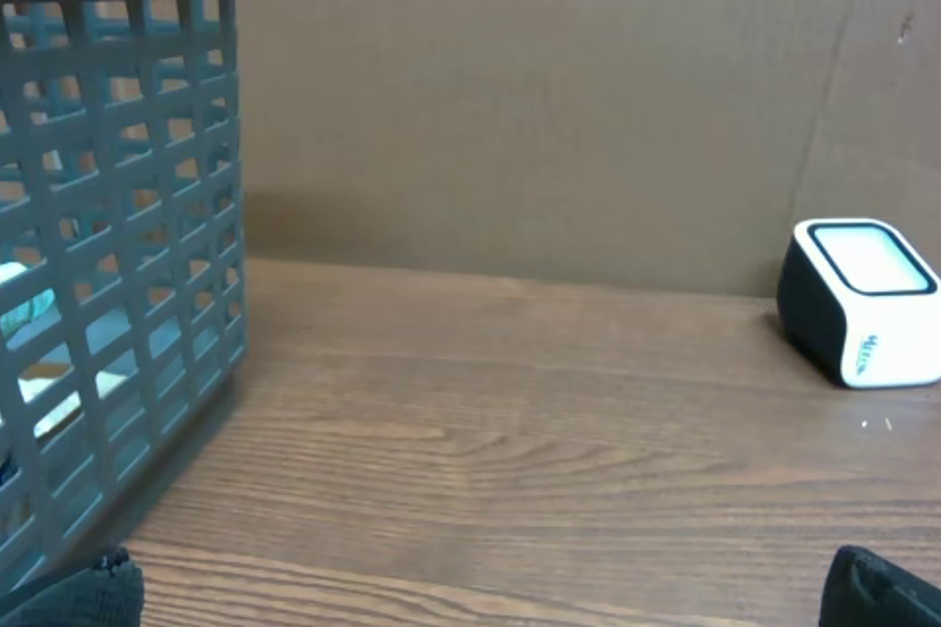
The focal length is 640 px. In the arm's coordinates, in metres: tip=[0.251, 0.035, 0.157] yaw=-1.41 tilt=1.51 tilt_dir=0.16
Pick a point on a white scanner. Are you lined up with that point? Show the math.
White scanner: at (870, 302)
Where the gripper would land if lowered straight down: below the picture
Gap right in the picture ~ 0.278 m
Gap up in the picture ~ 0.337 m
Picture right, in the arm's axes = (cos(yaw), sin(yaw)) = (cos(-1.41), sin(-1.41)) = (0.160, -0.987)
Picture up, in the arm's axes = (-sin(yaw), cos(yaw)) = (0.987, 0.160)
Move = gap right * picture right + gap up * picture up = 0.278 * (0.160, -0.987) + 0.337 * (0.987, 0.160) = (0.377, -0.220) m
Goal = tip + move = (0.251, 0.035) + (0.377, -0.220) = (0.628, -0.185) m
Distance to move = sqrt(0.377**2 + (-0.220)**2) = 0.436 m
Lined up (within 0.02 m)? 0.436 >= 0.02, so no
